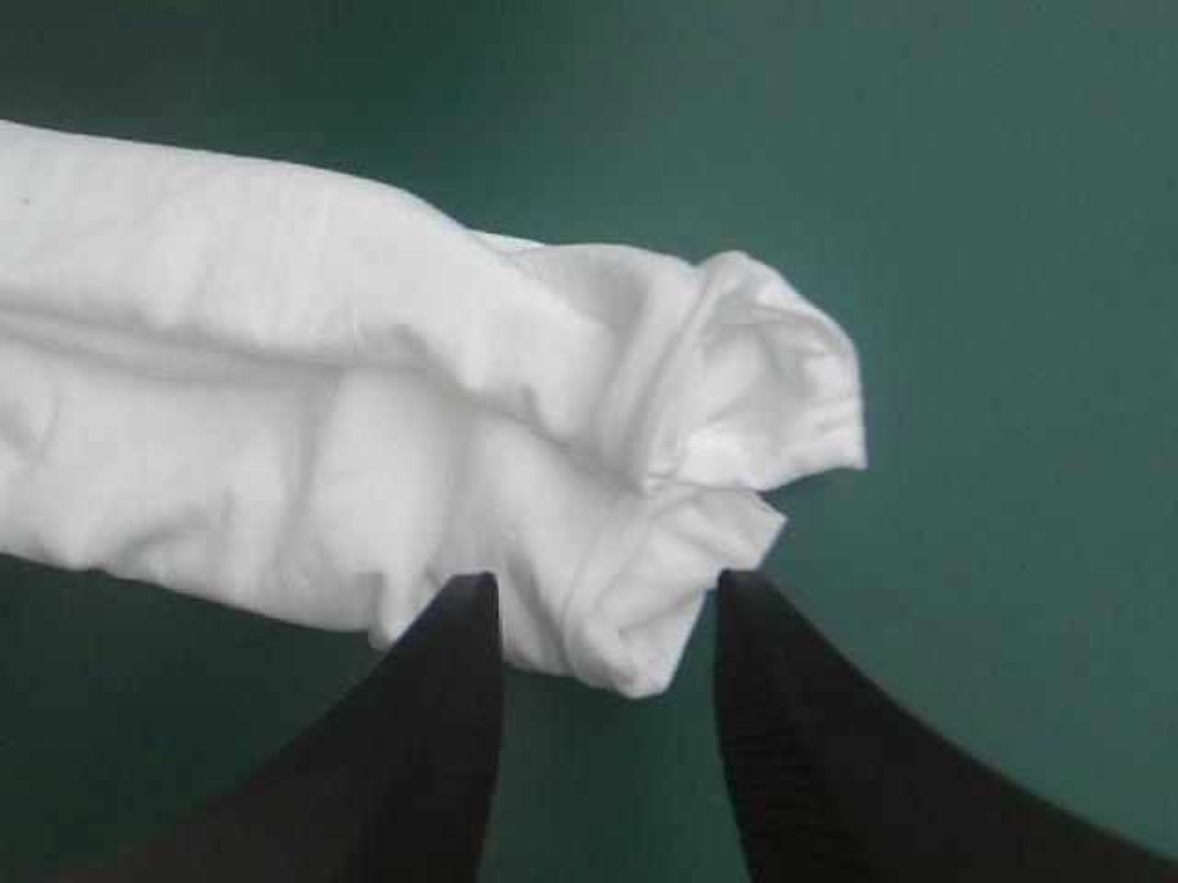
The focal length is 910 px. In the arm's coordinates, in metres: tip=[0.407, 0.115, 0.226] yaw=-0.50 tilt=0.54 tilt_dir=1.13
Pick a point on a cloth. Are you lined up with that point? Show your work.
Cloth: pixel (300, 400)
Where the gripper would land: (603, 602)
Error right in the image ~ -0.084 m
Error up in the image ~ 0.052 m
Image right, in the arm's axes = (cos(yaw), sin(yaw)) = (cos(-0.50), sin(-0.50)) = (0.878, -0.479)
Image up, in the arm's axes = (-sin(yaw), cos(yaw)) = (0.479, 0.878)
Move = error right * image right + error up * image up = -0.084 * (0.878, -0.479) + 0.052 * (0.479, 0.878) = (-0.049, 0.086) m
Target = tip + move = (0.407, 0.115) + (-0.049, 0.086) = (0.358, 0.201) m
Distance to move = sqrt((-0.049)**2 + 0.086**2) = 0.099 m
Lined up (within 0.02 m)? 0.099 >= 0.02, so no
